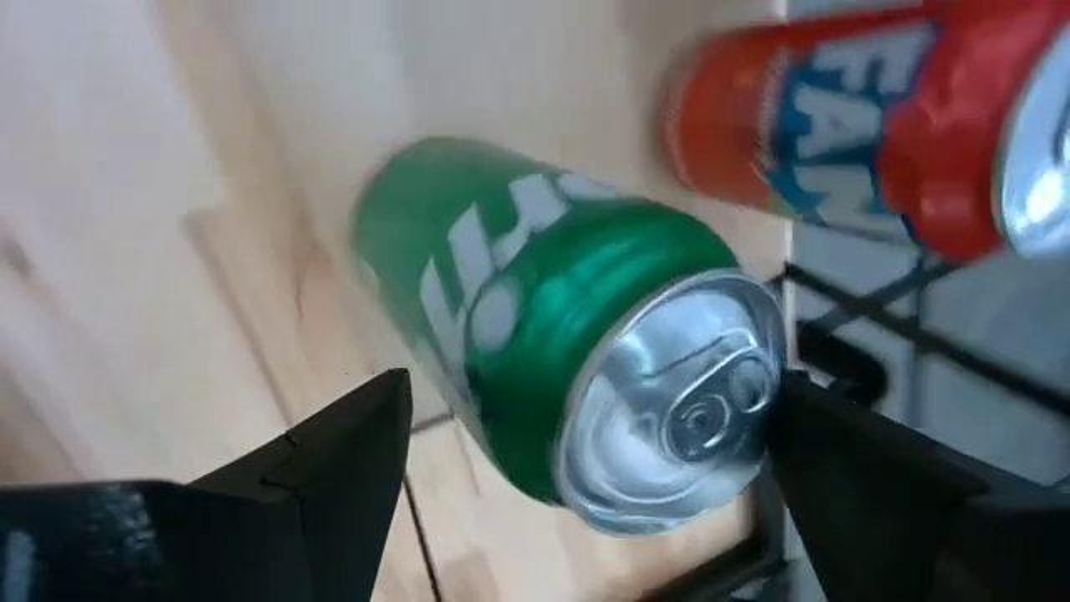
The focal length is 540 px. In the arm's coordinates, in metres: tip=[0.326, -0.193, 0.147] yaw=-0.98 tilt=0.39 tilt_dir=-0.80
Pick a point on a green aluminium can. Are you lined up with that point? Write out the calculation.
Green aluminium can: at (535, 362)
Going straight down, the gripper lands at: (590, 395)
Error right in the image ≈ -0.017 m
Error up in the image ≈ 0.016 m
Image right, in the arm's axes = (cos(yaw), sin(yaw)) = (cos(-0.98), sin(-0.98)) = (0.557, -0.830)
Image up, in the arm's axes = (-sin(yaw), cos(yaw)) = (0.830, 0.557)
Move = error right · image right + error up · image up = -0.017 · (0.557, -0.830) + 0.016 · (0.830, 0.557) = (0.004, 0.023) m
Target = tip + move = (0.326, -0.193) + (0.004, 0.023) = (0.330, -0.170) m
Length of the move = √(0.004² + 0.023²) = 0.023 m
Lined up (within 0.02 m)? 0.023 ≥ 0.02, so no
